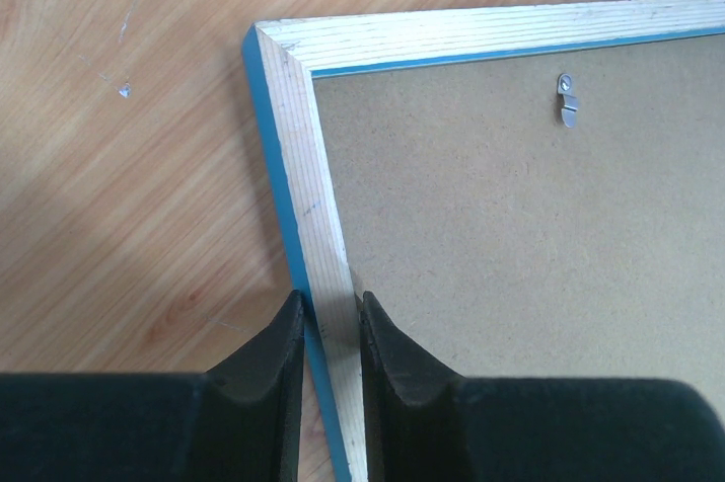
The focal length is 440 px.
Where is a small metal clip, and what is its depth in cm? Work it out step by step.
Location: (565, 81)
Opposite edges: (564, 73), (572, 126)
Size in the image = √((572 - 564)² + (126 - 73)²) = 54 px
True size ≈ 2.2 cm
Distance = focal length × true size / size in the image = 440 × 2.2 / 54 = 17.9 cm
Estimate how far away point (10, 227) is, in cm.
12.0
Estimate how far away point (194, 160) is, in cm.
13.6
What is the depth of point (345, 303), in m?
0.143
